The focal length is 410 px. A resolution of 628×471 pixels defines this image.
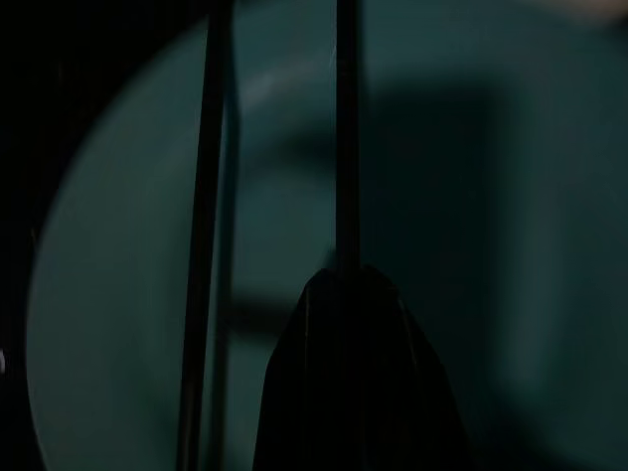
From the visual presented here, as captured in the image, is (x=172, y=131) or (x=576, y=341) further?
(x=172, y=131)

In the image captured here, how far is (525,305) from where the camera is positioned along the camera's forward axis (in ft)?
0.367

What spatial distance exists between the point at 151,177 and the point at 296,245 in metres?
0.060

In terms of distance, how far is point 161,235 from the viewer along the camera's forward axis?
0.142 meters

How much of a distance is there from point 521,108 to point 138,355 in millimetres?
143

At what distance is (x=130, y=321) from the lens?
0.445ft

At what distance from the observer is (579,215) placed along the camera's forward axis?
10.8 cm

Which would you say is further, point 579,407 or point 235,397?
point 235,397

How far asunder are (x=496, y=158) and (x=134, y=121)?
12.2 centimetres

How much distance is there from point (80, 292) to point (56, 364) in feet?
0.079

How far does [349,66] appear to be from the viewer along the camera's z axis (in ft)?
0.383

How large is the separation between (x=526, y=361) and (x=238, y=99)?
4.85 inches

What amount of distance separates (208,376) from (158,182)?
7.0 centimetres

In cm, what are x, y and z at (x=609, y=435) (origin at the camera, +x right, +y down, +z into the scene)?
(7.0, 4.8, 9.6)

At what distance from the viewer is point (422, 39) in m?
0.118

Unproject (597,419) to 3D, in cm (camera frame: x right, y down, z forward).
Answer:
(6.9, 4.5, 9.8)

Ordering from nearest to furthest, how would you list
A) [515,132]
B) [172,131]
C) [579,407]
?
[579,407], [515,132], [172,131]

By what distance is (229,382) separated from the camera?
12.3cm

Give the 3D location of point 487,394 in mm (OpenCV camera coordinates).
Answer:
(45, 41, 103)

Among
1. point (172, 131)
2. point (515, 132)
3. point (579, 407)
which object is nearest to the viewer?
point (579, 407)

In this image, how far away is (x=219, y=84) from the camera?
5.24 inches

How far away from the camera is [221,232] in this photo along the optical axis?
134mm

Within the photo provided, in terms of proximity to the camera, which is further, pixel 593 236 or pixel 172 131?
pixel 172 131
